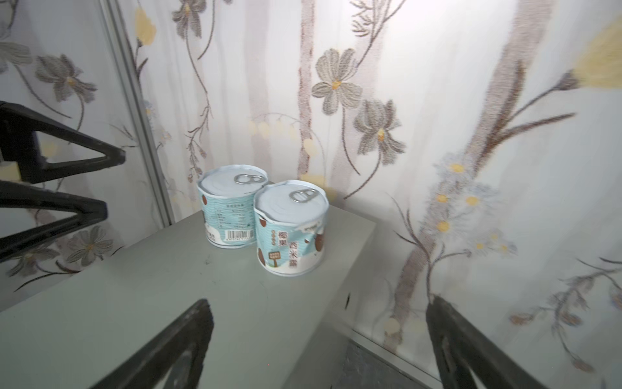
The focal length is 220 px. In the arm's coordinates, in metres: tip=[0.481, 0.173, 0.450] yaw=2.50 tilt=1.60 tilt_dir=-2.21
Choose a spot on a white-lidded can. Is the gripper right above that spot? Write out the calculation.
White-lidded can: pixel (292, 206)
Going straight down, the gripper lands: below the image
Error right in the image ~ -0.022 m
Error up in the image ~ 0.122 m
Image right, in the arm's axes = (cos(yaw), sin(yaw)) = (cos(2.50), sin(2.50)) = (-0.801, 0.598)
Image up, in the arm's axes = (-sin(yaw), cos(yaw)) = (-0.598, -0.801)
Move = error right * image right + error up * image up = -0.022 * (-0.801, 0.598) + 0.122 * (-0.598, -0.801) = (-0.055, -0.111) m
Target = tip + move = (0.481, 0.173) + (-0.055, -0.111) = (0.426, 0.062) m
Distance to move = sqrt((-0.055)**2 + (-0.111)**2) = 0.124 m
Lined up (within 0.02 m)? 0.124 >= 0.02, so no
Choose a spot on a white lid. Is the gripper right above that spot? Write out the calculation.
White lid: pixel (219, 184)
Going straight down, the gripper lands: below the image
Error right in the image ~ -0.105 m
Error up in the image ~ 0.152 m
Image right, in the arm's axes = (cos(yaw), sin(yaw)) = (cos(2.50), sin(2.50)) = (-0.801, 0.598)
Image up, in the arm's axes = (-sin(yaw), cos(yaw)) = (-0.598, -0.801)
Move = error right * image right + error up * image up = -0.105 * (-0.801, 0.598) + 0.152 * (-0.598, -0.801) = (-0.007, -0.185) m
Target = tip + move = (0.481, 0.173) + (-0.007, -0.185) = (0.474, -0.012) m
Distance to move = sqrt((-0.007)**2 + (-0.185)**2) = 0.185 m
Lined up (within 0.02 m)? 0.185 >= 0.02, so no
